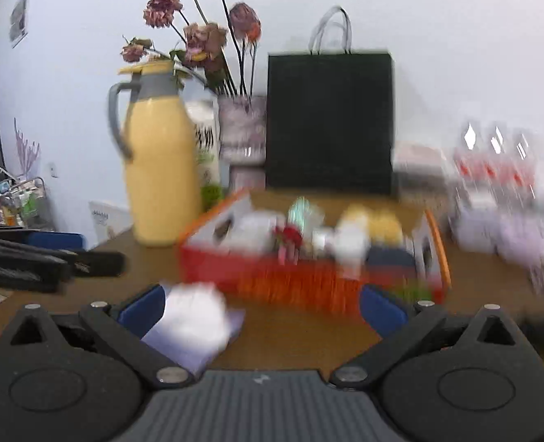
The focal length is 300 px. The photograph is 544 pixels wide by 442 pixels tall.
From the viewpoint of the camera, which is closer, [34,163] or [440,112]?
[440,112]

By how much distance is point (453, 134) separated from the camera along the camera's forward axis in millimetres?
524

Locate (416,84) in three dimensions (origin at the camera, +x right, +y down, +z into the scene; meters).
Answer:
(0.291, -0.271, 0.519)

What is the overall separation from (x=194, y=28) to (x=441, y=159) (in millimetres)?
493

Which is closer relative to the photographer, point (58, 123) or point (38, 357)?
point (38, 357)

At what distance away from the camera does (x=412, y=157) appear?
46.4cm

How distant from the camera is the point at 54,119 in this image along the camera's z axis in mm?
1146

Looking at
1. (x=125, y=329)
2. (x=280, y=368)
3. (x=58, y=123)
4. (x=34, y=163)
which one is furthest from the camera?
(x=34, y=163)

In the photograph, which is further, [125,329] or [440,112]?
[440,112]

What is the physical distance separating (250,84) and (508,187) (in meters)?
0.576

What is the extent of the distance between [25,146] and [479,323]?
214.8 centimetres

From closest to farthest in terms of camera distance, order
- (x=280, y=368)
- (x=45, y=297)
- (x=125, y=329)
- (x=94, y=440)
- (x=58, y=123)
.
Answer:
(x=94, y=440)
(x=125, y=329)
(x=280, y=368)
(x=45, y=297)
(x=58, y=123)

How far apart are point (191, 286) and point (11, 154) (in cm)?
222.6

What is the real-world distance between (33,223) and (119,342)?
1.966 metres

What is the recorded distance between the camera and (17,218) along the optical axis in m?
1.269

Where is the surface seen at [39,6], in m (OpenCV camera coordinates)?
(-1.228, -1.134, 0.953)

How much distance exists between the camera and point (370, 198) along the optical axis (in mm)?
500

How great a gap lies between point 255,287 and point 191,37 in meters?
0.444

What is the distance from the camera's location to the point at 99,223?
1219mm

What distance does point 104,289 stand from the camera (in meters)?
0.389

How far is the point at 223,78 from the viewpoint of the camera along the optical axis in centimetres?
58.0

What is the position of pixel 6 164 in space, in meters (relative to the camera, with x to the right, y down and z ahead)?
(-2.081, -0.433, 1.698)

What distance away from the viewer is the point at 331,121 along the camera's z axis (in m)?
0.528
